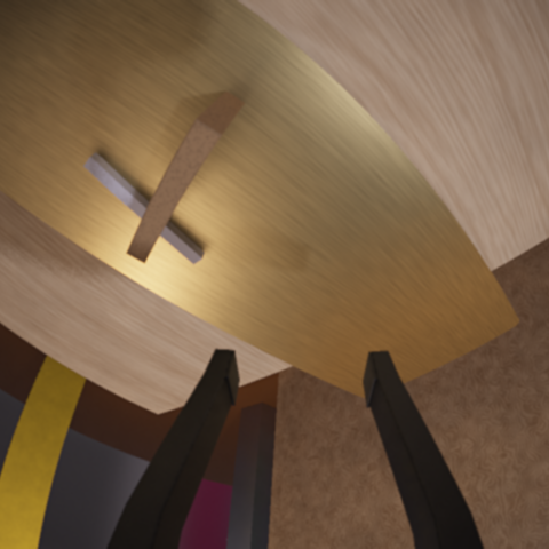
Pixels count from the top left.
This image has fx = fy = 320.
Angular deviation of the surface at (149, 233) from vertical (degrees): 90°
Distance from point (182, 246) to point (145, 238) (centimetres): 7 cm
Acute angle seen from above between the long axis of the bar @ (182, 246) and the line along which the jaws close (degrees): 54°
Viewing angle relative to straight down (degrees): 44°
